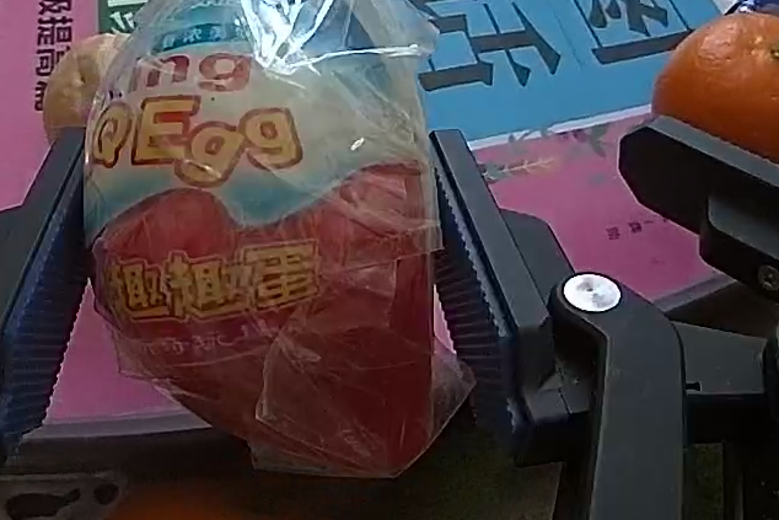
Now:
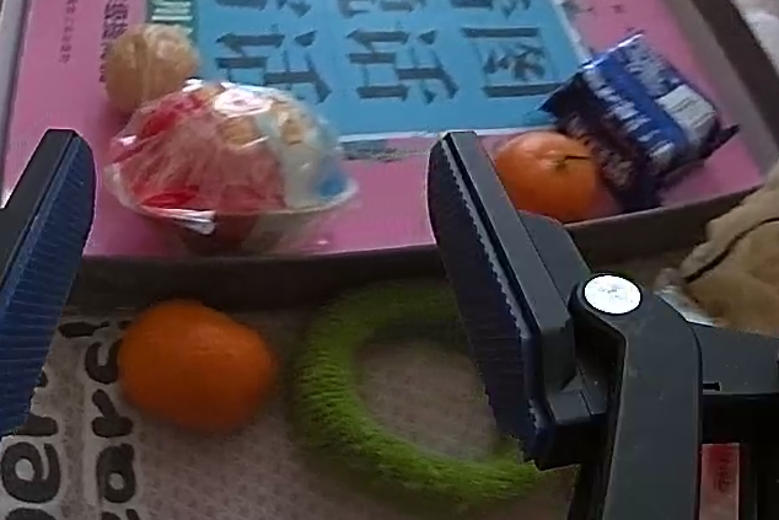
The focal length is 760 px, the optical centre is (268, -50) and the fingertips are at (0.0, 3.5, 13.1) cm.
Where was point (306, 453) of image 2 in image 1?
out of view
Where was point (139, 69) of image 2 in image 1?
[86, 92]
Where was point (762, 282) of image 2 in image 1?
out of view
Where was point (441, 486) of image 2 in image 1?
out of view
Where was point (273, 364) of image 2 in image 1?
out of view
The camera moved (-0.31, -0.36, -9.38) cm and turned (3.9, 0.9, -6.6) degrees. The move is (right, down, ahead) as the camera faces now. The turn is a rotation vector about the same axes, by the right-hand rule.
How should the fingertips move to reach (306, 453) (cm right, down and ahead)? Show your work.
In image 1: out of view, so can't triangulate
Estimated depth ≈ 17.2 cm
Right of the camera ≈ 1.0 cm
Down from the camera ≈ 13.5 cm
From the fingertips = (right, down, depth) − fingertips = (1.0, 13.5, 17.2) − (0.0, 3.5, 13.1) = (1.0, 10.0, 4.1) cm
Between the fingers? no
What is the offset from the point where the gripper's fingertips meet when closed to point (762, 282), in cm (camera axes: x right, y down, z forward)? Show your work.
In image 1: out of view, so can't triangulate
Estimated depth ≈ 17.4 cm
Right of the camera ≈ 14.6 cm
Down from the camera ≈ 9.8 cm
From the fingertips = (right, down, depth) − fingertips = (14.6, 9.8, 17.4) − (0.0, 3.5, 13.1) = (14.6, 6.3, 4.3) cm
Between the fingers? no
